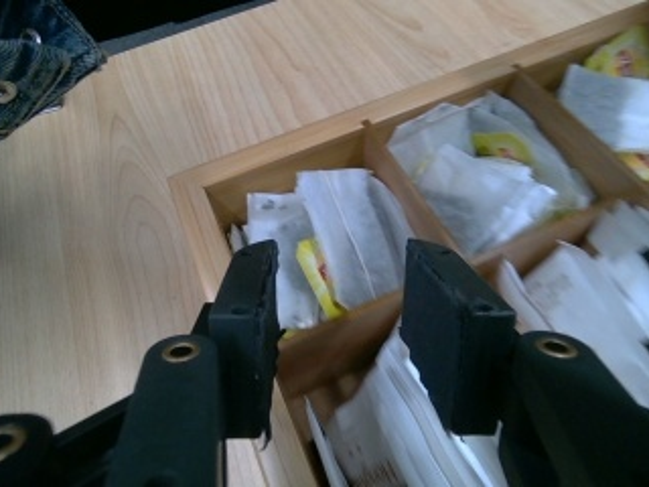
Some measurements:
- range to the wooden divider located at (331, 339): 14.3 centimeters
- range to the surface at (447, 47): 30.6 centimeters
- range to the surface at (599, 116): 18.1 centimeters
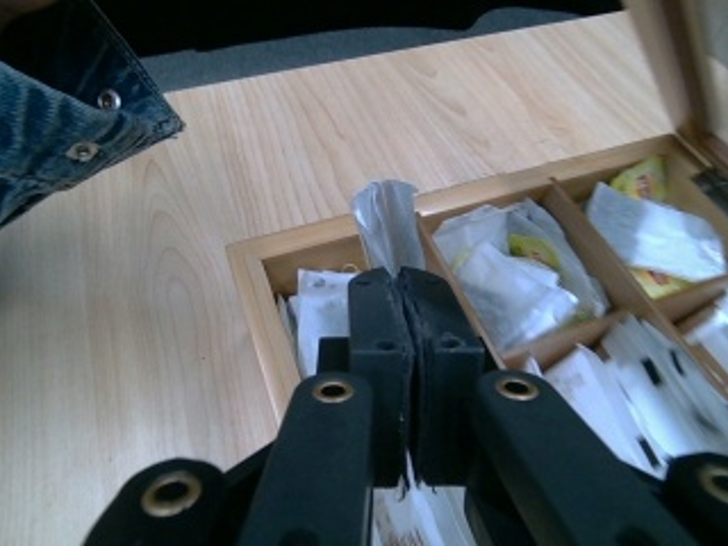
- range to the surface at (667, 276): 21.6 centimeters
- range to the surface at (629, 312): 19.0 centimeters
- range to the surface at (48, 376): 23.6 centimeters
